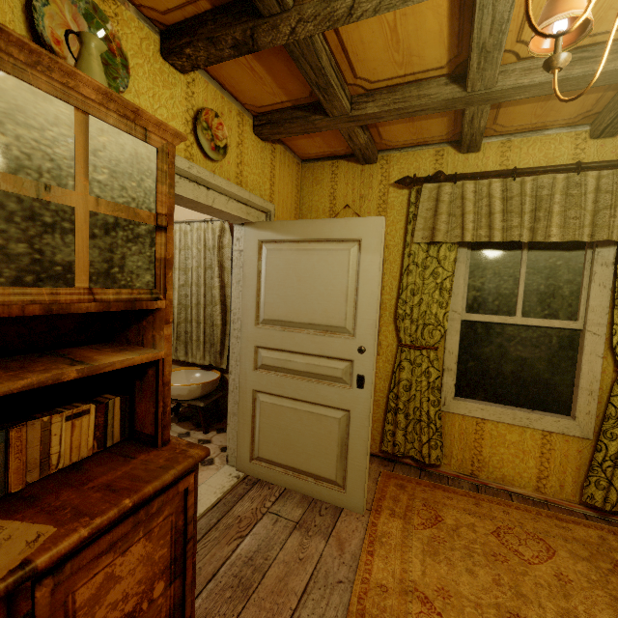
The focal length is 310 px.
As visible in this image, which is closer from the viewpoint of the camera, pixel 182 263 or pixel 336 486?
pixel 336 486

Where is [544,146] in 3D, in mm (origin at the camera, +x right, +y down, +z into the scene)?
(1807, -1251, 2375)

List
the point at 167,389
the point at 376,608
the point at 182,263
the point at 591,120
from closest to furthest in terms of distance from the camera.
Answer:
1. the point at 167,389
2. the point at 376,608
3. the point at 591,120
4. the point at 182,263

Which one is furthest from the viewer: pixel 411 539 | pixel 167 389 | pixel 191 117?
pixel 411 539

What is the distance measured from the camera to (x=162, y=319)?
1223 mm

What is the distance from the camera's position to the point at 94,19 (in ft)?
4.26

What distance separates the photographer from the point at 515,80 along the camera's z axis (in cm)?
171

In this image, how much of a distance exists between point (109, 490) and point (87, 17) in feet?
6.01

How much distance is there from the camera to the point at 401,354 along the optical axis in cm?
280

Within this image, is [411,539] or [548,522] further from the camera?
[548,522]

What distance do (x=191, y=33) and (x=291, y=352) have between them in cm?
197

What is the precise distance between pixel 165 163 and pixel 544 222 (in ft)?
8.27

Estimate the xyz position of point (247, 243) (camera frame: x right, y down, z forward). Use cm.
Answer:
(-49, -52, 249)

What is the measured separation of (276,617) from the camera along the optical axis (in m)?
1.53

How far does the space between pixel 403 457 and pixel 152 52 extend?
3.47 m

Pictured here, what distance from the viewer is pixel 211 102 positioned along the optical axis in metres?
1.98

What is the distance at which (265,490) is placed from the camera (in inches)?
97.0

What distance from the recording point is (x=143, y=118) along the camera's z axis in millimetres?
1057

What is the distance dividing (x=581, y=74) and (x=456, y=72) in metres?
0.61

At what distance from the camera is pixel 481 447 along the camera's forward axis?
8.70 ft

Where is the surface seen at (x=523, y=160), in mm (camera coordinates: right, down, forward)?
(1691, -1166, 2432)

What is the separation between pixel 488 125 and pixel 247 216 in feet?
6.42

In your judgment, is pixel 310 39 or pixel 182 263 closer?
pixel 310 39
